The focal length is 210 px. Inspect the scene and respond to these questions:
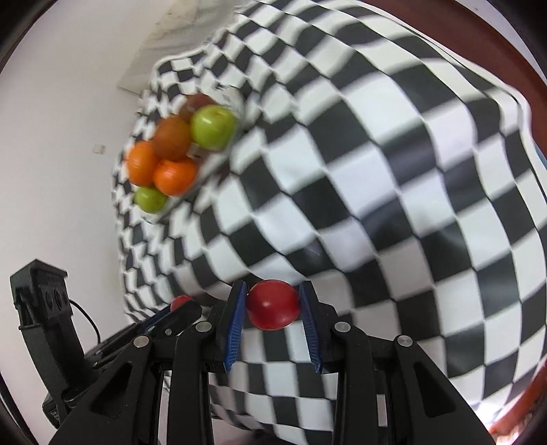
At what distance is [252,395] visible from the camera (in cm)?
21.2

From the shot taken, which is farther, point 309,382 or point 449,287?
point 309,382

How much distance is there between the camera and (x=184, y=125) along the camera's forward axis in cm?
21.1

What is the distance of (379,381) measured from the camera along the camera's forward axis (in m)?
0.103

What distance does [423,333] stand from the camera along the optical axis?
0.415 feet

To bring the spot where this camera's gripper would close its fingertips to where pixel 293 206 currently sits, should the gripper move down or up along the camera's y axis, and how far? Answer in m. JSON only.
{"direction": "up", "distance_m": 0.056}

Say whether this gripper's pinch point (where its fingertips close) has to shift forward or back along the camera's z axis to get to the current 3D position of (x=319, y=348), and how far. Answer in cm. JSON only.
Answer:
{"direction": "back", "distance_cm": 5.9}

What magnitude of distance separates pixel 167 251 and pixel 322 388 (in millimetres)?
264

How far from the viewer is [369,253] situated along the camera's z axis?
163mm

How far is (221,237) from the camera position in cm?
20.5

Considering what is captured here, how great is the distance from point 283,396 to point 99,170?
148.4cm

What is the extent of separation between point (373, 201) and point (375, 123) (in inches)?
2.14

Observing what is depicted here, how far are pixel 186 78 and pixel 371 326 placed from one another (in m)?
0.476

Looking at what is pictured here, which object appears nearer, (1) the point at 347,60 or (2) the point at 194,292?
(1) the point at 347,60

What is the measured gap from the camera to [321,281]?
197mm

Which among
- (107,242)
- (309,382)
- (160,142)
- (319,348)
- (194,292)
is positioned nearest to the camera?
(319,348)

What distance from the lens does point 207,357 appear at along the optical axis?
67mm

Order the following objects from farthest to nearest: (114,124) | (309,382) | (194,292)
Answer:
(114,124)
(194,292)
(309,382)

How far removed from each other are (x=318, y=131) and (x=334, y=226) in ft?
0.239

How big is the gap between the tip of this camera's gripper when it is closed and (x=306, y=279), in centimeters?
8.2

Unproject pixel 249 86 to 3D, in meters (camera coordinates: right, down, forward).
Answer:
(-0.032, -0.191, 0.229)

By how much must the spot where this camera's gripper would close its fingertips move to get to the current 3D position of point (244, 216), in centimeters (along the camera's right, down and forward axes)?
(-2.7, -5.0, 5.7)

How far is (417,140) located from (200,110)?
0.224m

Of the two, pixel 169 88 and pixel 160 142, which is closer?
pixel 160 142

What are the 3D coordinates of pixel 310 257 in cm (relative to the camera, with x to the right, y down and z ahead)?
(3.3, 2.3, 18.5)

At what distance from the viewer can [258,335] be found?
23.4 centimetres

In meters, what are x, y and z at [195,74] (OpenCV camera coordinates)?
(-0.151, -0.302, 0.302)
